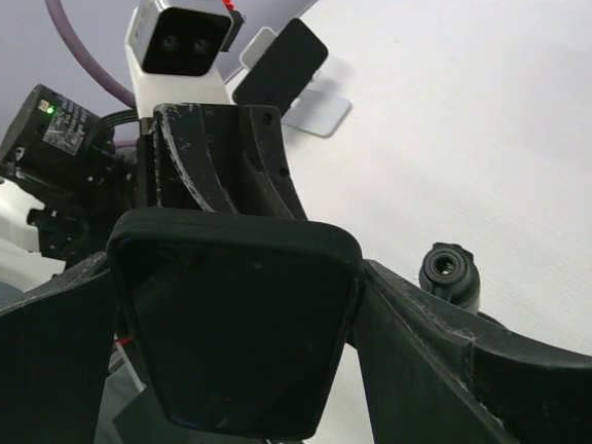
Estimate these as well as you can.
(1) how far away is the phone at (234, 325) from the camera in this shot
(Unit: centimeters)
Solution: Looking through the camera, the phone at (234, 325) is about 13.0 centimeters away.
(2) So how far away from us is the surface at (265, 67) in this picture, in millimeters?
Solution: The depth of the surface at (265, 67) is 563 millimeters.
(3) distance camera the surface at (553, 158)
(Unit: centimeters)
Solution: From the lens, the surface at (553, 158) is about 49.0 centimeters away.
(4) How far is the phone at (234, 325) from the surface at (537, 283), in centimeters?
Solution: From the phone at (234, 325) to the surface at (537, 283) it is 38.9 centimeters.
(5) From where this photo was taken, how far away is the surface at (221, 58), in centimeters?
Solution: The estimated depth of the surface at (221, 58) from the camera is 77.7 centimeters.
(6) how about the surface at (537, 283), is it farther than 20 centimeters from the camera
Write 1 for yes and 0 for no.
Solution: 1
